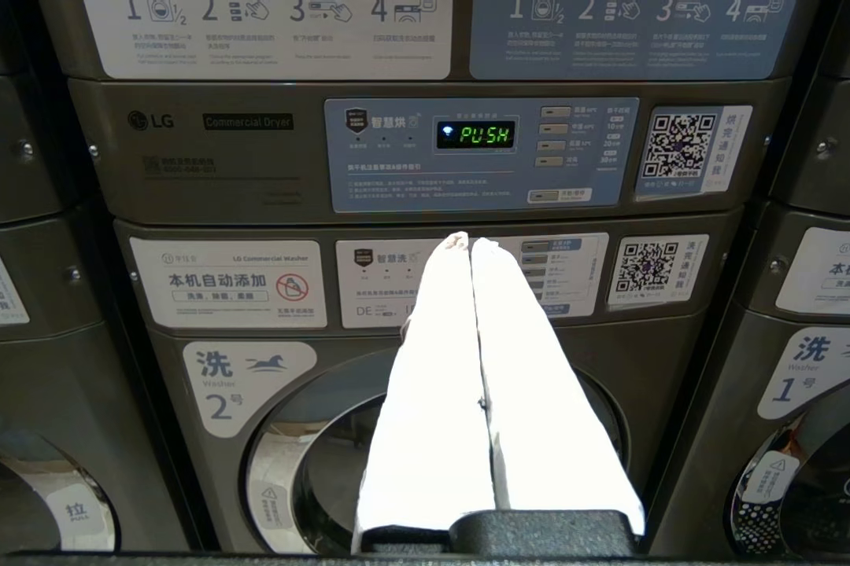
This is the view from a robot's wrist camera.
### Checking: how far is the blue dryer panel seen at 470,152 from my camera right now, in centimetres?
The blue dryer panel seen at 470,152 sits about 47.0 cm away.

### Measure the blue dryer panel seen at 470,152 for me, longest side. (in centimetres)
Maybe 28.0 cm.

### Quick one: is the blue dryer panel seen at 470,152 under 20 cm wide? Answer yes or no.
yes

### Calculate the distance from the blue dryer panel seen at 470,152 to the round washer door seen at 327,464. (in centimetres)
Approximately 45.7 cm.

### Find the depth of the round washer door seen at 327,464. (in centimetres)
It's roughly 69.3 cm from the lens.

